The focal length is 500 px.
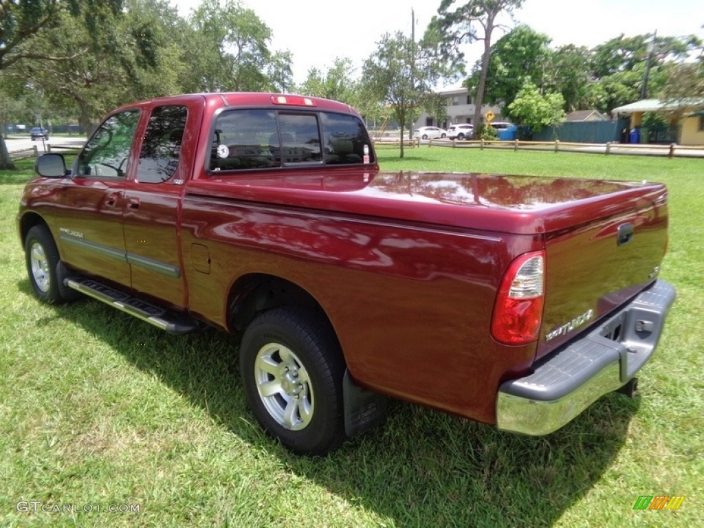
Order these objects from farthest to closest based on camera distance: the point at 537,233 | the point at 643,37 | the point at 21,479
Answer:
the point at 643,37
the point at 21,479
the point at 537,233

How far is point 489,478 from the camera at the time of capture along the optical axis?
2541 millimetres

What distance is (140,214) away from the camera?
3.37 meters

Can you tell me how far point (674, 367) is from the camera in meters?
3.42

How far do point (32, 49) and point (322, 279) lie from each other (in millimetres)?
22586

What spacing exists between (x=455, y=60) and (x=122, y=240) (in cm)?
4979

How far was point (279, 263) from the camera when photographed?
2494 millimetres

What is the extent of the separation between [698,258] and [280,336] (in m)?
5.52

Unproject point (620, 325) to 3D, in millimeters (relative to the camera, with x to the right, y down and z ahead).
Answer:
(1353, 310, 2529)

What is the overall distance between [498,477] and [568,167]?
18511 mm

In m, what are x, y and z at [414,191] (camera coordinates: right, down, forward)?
(0.32, -0.36, 2.51)

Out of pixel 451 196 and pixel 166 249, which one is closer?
pixel 451 196

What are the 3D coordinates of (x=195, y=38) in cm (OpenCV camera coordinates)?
(-1146, -1655, 3678)

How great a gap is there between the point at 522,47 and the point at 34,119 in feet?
219

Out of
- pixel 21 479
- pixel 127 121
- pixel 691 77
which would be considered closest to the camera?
pixel 21 479

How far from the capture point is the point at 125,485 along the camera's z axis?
2.56m

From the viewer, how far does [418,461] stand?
8.75ft

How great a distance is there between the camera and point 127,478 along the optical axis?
2.60m

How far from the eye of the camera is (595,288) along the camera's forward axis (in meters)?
2.23

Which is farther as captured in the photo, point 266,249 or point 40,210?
point 40,210

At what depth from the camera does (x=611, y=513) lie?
2299mm

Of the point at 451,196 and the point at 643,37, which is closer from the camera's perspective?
the point at 451,196

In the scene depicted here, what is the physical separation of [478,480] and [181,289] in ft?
6.82
